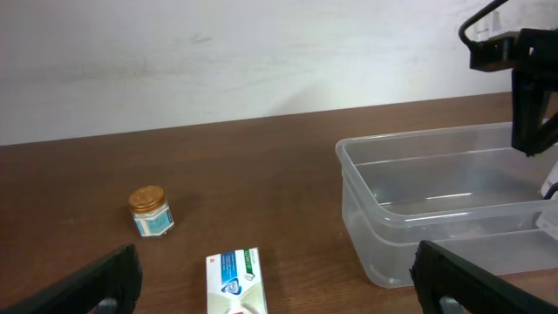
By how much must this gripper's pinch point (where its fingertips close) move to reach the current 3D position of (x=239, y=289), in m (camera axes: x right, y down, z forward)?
(-0.035, 0.080, 0.149)

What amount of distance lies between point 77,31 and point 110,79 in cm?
9.4

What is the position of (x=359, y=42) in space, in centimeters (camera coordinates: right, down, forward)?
(16.6, -24.2, 59.2)

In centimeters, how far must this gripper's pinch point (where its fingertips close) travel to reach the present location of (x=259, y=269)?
17.5

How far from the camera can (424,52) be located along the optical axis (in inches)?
24.56

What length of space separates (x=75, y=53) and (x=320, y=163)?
19.59 inches

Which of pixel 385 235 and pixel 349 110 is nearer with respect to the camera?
pixel 385 235

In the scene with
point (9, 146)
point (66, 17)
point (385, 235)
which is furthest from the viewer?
point (9, 146)

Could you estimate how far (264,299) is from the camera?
0.787 feet

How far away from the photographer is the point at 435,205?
0.349 meters

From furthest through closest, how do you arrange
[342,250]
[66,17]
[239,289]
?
[66,17], [342,250], [239,289]

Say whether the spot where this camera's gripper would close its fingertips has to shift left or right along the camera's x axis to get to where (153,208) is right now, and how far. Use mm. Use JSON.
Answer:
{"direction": "left", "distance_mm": 143}

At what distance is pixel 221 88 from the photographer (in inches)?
23.41

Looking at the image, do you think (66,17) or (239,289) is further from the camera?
(66,17)

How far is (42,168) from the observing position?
490 mm

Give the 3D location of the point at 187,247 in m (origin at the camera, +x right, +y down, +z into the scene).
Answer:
(-0.107, 0.102, 0.321)

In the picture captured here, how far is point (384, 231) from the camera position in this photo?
0.716 ft

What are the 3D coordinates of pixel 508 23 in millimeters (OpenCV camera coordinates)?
(513, -301, 630)

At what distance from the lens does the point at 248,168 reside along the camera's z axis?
1.495 feet

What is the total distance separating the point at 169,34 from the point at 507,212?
57.0 centimetres

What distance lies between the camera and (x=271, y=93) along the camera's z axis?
2.019 feet

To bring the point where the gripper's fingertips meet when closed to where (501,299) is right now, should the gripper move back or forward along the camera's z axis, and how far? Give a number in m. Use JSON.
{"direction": "back", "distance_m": 0.036}

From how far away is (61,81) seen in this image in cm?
54.3

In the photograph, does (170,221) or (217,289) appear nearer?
(217,289)

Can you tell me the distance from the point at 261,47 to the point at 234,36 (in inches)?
2.23

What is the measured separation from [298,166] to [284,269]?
19.5cm

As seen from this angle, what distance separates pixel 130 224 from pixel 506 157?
46.7cm
